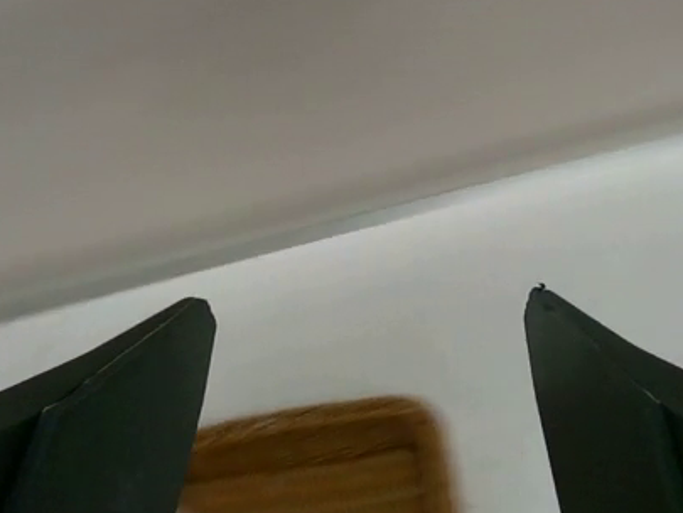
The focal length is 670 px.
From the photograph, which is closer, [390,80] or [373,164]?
[390,80]

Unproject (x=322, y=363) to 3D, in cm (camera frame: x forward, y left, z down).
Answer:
(58.0, 1.5, 9.2)

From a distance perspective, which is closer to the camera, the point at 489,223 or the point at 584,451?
the point at 584,451

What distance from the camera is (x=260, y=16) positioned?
48.6cm

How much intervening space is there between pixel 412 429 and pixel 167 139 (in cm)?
32.2

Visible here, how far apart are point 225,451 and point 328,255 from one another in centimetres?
20.7

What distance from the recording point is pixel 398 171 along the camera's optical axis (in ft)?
2.073

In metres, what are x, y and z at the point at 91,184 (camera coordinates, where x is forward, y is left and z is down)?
(0.637, 0.234, -0.068)

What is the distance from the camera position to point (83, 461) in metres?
0.092

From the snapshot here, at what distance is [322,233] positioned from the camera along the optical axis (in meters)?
0.662

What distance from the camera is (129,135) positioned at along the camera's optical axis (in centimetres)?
58.5

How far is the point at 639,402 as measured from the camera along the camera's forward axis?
0.082 meters

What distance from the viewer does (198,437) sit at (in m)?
0.512

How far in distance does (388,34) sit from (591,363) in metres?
0.443

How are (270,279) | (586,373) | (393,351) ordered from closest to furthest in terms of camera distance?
(586,373) < (393,351) < (270,279)

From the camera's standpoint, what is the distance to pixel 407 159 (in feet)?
2.029

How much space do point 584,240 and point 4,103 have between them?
499mm

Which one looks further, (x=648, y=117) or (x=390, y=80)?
(x=648, y=117)

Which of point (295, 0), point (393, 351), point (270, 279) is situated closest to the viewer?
point (295, 0)

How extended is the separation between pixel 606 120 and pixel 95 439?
0.578 metres

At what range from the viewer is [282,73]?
531mm

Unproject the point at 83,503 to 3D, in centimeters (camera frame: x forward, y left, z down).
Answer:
(9.2, 3.4, 3.3)

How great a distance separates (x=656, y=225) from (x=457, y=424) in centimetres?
24.2
